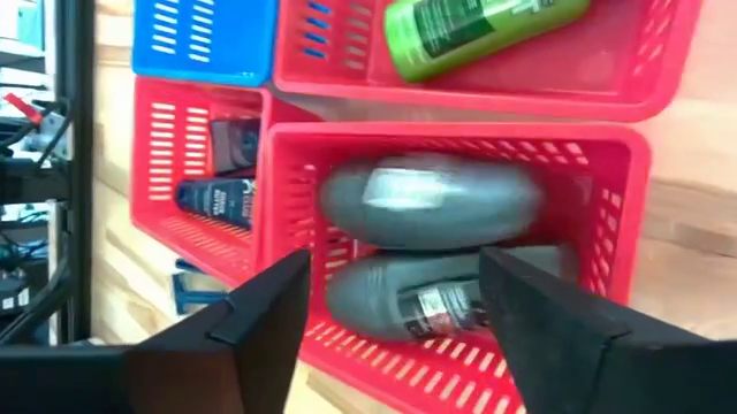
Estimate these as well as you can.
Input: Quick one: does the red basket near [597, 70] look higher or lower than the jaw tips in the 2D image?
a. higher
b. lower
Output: a. higher
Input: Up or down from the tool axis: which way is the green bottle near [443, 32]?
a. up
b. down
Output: a. up
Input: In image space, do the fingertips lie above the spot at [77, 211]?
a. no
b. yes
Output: a. no
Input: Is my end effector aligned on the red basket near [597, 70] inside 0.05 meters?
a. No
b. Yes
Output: a. No
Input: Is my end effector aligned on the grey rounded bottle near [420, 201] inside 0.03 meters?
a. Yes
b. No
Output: a. Yes
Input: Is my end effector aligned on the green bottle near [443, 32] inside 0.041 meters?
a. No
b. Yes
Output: a. No
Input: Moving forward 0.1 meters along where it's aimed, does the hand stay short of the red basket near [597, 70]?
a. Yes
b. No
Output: b. No
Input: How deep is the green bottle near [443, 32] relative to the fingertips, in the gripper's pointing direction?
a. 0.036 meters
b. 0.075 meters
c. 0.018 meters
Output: b. 0.075 meters
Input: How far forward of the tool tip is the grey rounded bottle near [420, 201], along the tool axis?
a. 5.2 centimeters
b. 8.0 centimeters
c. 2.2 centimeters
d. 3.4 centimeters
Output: a. 5.2 centimeters
